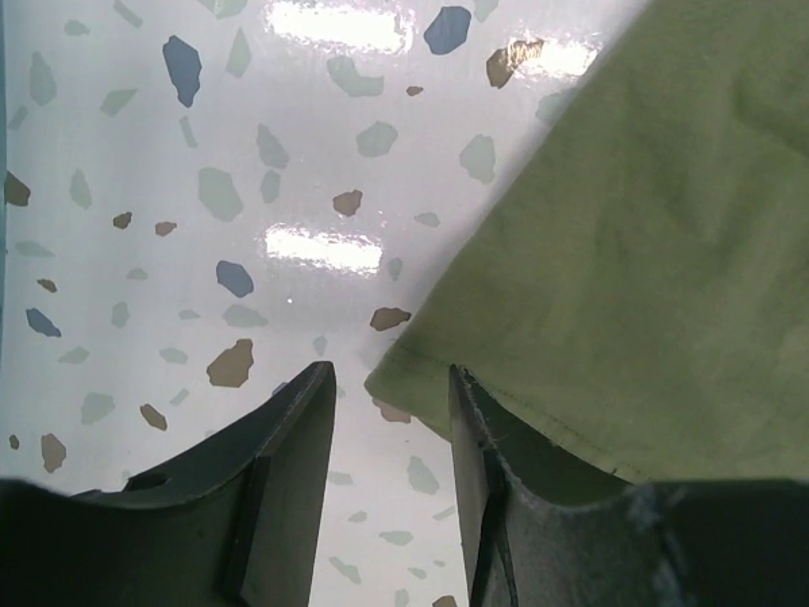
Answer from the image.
### Does the olive cloth located at 643,299 appear on the left or right relative to the tool tip?
Easy: right.

### Measured only along the gripper's pointing direction, how far away from the fingertips is the olive cloth located at 643,299?
About 1.5 inches, forward only.

